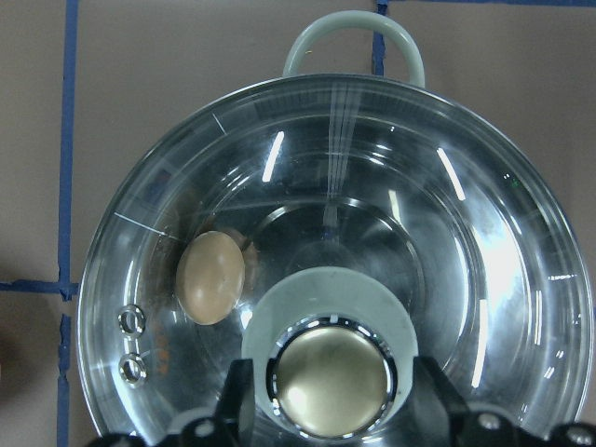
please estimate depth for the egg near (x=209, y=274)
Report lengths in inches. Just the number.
10.3

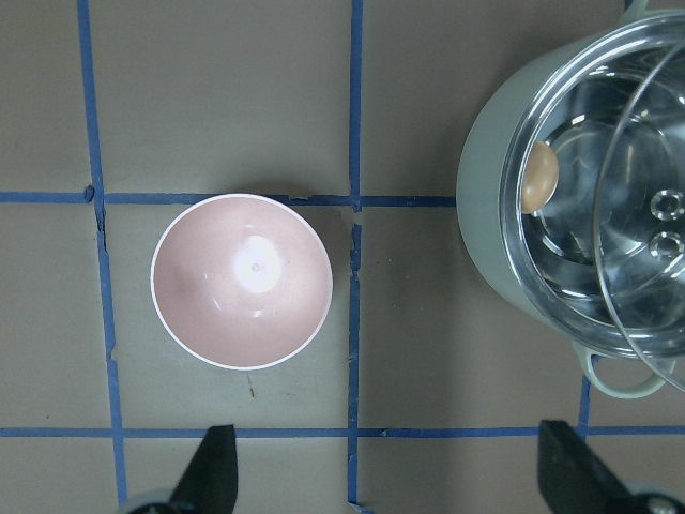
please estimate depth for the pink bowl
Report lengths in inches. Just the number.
18.3

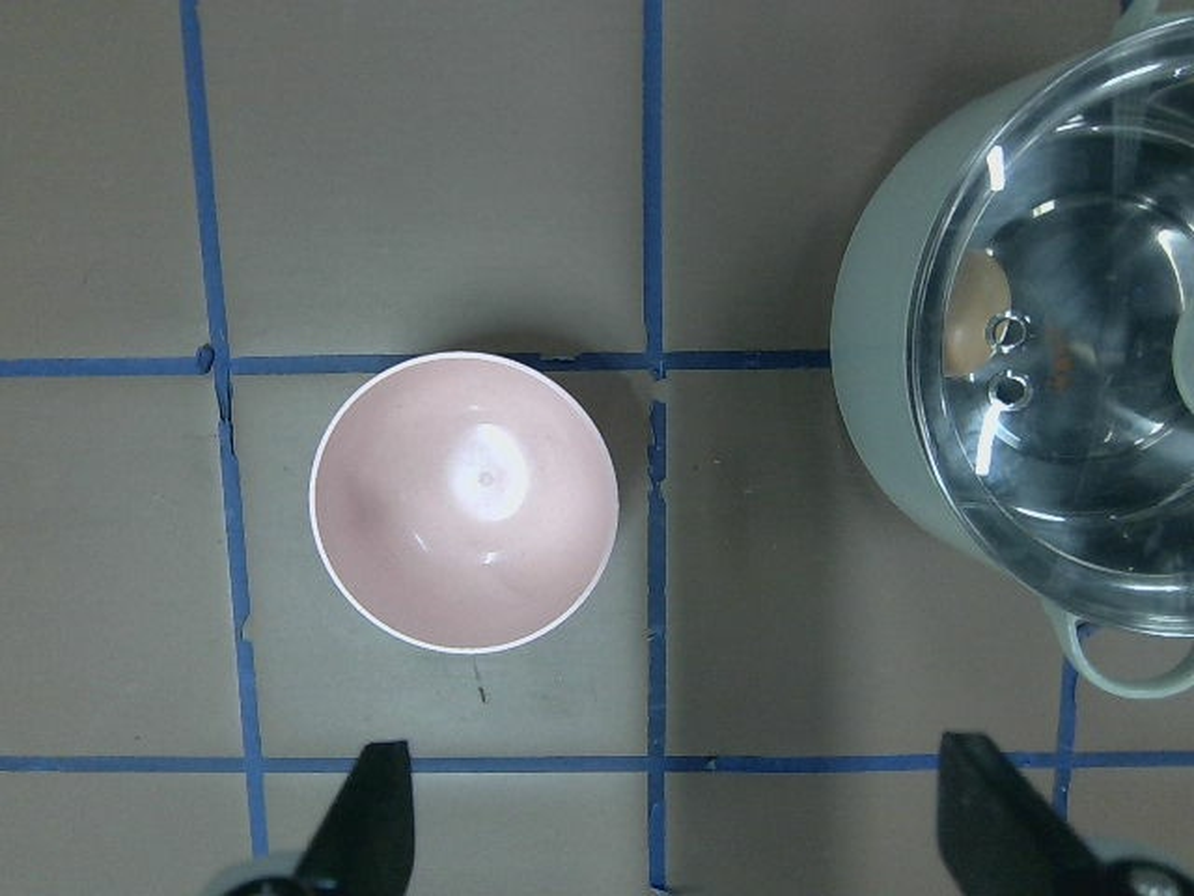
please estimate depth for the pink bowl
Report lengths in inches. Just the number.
18.6

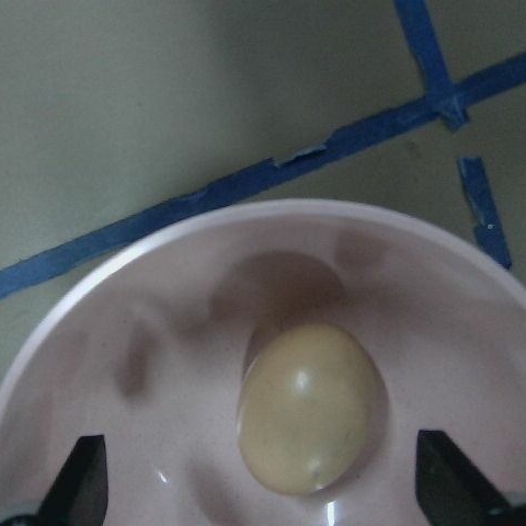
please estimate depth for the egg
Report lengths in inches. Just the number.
6.1

